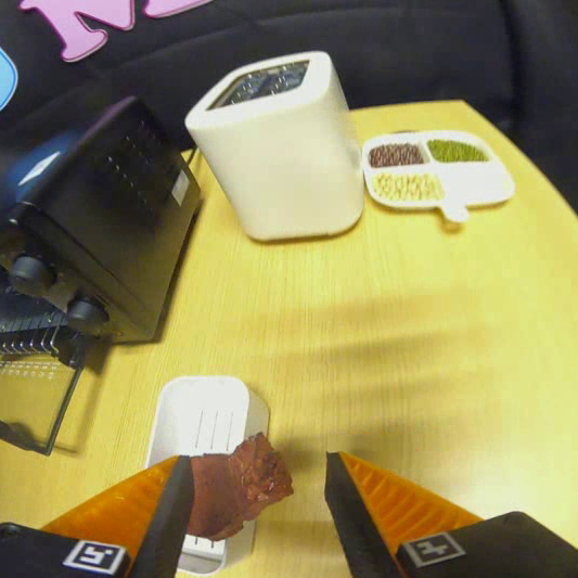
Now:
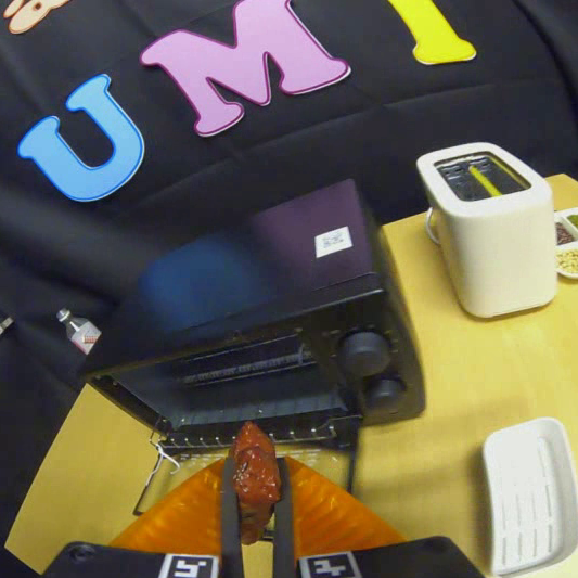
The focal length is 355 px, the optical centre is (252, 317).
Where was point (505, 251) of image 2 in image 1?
[259, 166]
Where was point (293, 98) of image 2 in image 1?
[156, 20]
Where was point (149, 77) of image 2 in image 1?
[26, 19]
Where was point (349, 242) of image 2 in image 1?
[54, 167]
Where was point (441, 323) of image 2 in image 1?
[220, 244]
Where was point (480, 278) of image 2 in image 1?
[241, 196]
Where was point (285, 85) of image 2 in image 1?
[149, 10]
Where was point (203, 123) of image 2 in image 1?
[68, 50]
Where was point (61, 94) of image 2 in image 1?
out of view
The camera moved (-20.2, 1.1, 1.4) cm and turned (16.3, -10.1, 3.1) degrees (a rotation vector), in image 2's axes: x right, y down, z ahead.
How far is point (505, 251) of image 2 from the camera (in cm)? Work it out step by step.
Match in image 1: (259, 166)
Lens distortion: too large to triangulate
Depth by eye ≈ 28.2 cm
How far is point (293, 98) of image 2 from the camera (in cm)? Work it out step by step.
Match in image 1: (156, 20)
Lens distortion: too large to triangulate
Depth by eye ≈ 56.6 cm
